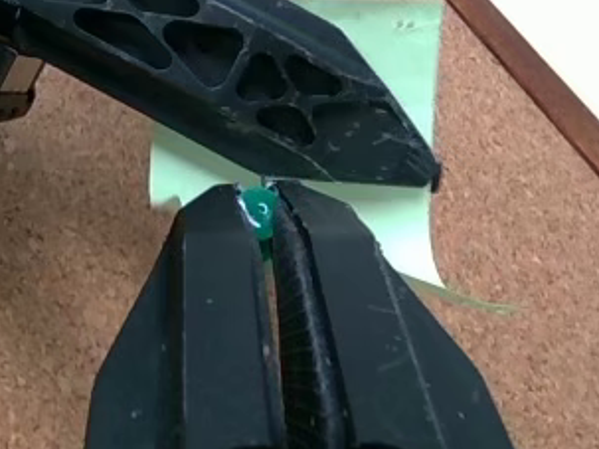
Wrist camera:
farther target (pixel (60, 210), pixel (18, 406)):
pixel (60, 210)
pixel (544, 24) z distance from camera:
12.9 inches
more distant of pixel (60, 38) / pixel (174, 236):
pixel (60, 38)
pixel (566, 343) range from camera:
9.1 inches
